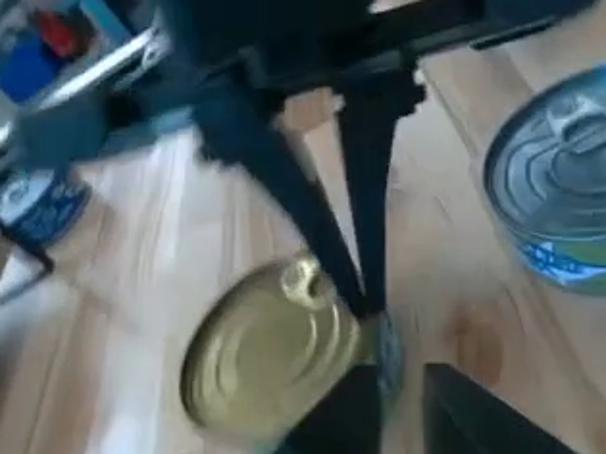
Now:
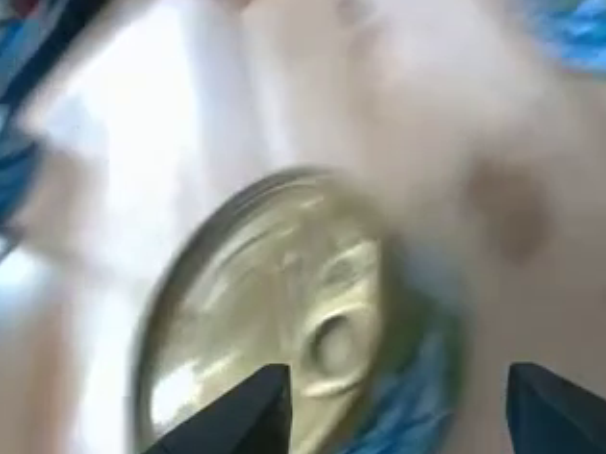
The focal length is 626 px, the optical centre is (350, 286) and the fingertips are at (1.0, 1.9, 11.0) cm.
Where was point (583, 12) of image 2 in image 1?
[540, 247]
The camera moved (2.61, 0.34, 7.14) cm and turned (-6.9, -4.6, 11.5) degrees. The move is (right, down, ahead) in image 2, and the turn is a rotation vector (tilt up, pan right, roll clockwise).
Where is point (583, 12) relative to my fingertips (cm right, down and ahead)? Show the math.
Match in image 1: (540, 247)
Lens distortion: small
Corrected for the turn = (540, 247) rotated by (6.9, 4.6, -11.5) degrees = (580, 124)
Disparity in y = 124 - 12 = 112 px
Pixels from centre = 124 - 286 = -162 px
Depth = (focal length × move down - pixels from centre × move ahead) / disparity = (626 × 0.34 - (-162) × 7.14) / 112 = (212.84 - (-1156.68)) / 112 = 1369.52 / 112 = 12.2 cm
Right of the camera = (x - centre x) × depth / focal length = (583 - 350) × 12.2 / 626 = 4.5 cm
Down from the camera = (y - centre y) × depth / focal length = (12 - 286) × 12.2 / 626 = -5.3 cm
From the fingertips = (right, down, depth) - fingertips = (4.5, -5.3, 12.2) - (1.0, 1.9, 11.0) = (3.5, -7.2, 1.2) cm
Between the fingers? no
